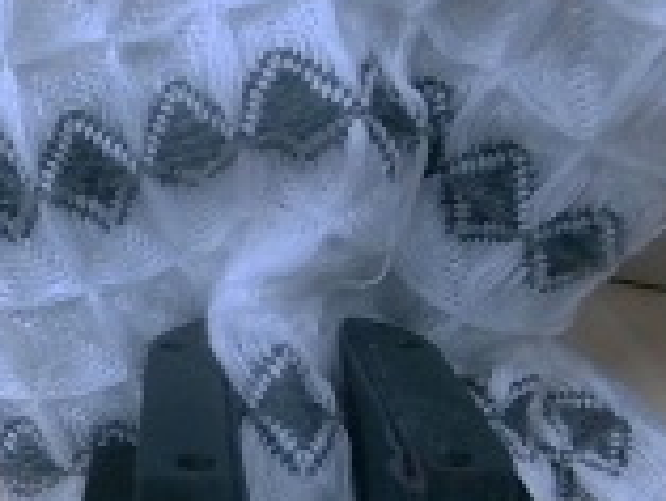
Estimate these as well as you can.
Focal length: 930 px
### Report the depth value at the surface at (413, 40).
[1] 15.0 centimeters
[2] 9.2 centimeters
[2] 9.2 centimeters

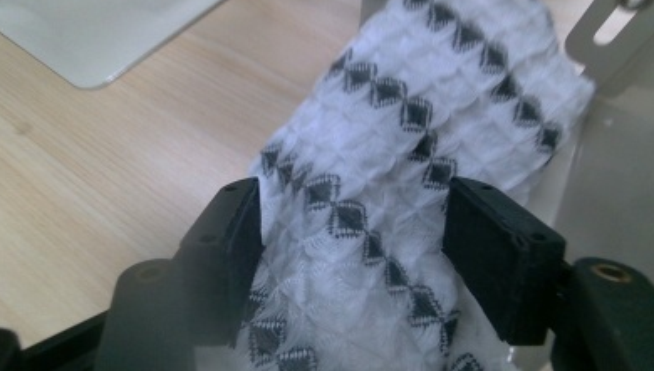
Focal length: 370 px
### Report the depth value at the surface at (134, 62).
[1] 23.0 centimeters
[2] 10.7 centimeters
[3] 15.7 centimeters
[3] 15.7 centimeters

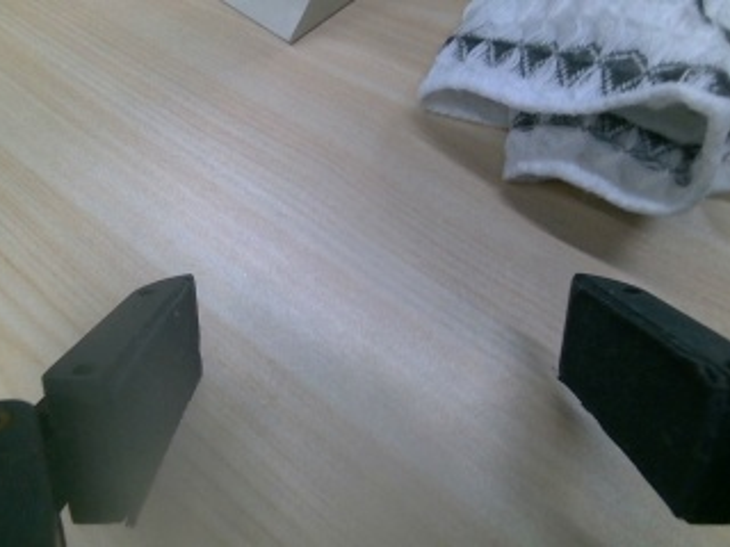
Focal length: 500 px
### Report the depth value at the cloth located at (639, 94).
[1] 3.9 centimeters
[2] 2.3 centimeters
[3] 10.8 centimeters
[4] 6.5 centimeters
[3] 10.8 centimeters

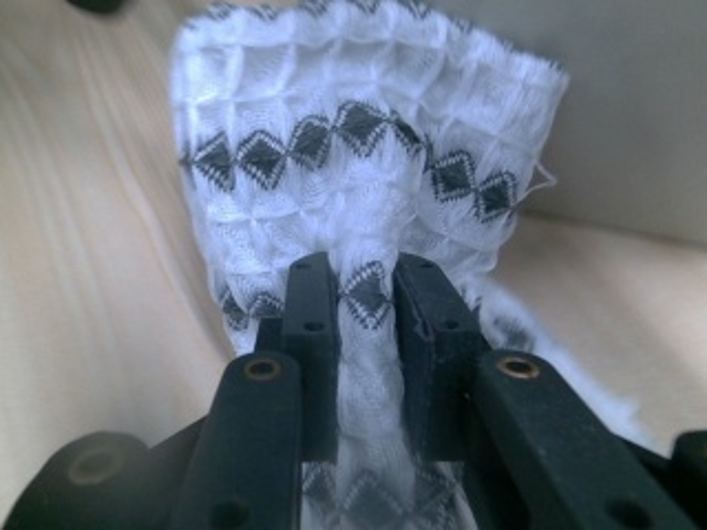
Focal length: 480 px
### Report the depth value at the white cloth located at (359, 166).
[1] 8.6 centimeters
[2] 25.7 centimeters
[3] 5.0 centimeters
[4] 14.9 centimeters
[1] 8.6 centimeters

